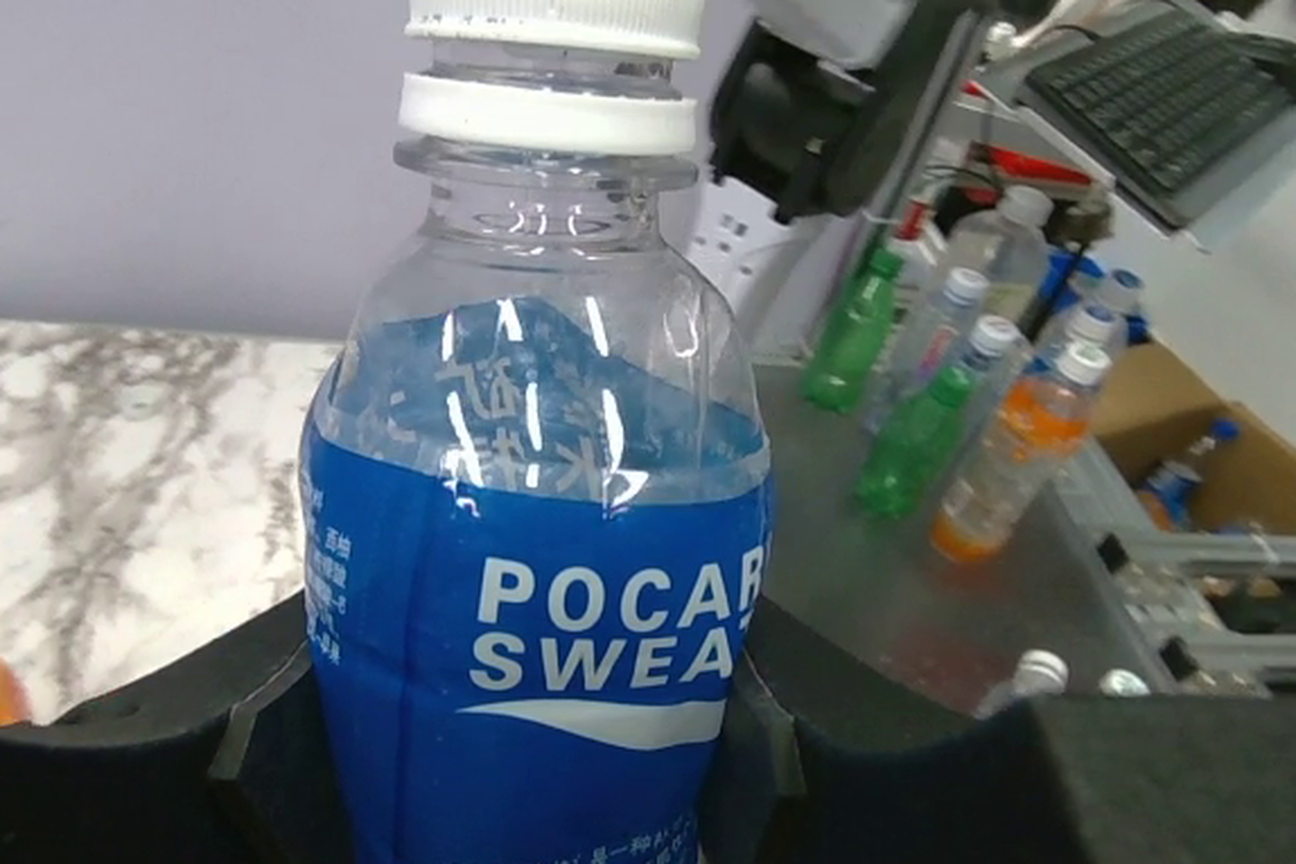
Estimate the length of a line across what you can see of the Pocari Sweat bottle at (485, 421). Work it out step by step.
True span ≈ 4.7 cm
Opposite edges: (310, 421), (759, 421)
Span in pixels = 759 − 310 = 449 px
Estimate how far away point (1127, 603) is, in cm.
78.6
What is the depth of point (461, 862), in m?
0.091
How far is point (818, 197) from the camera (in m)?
0.462
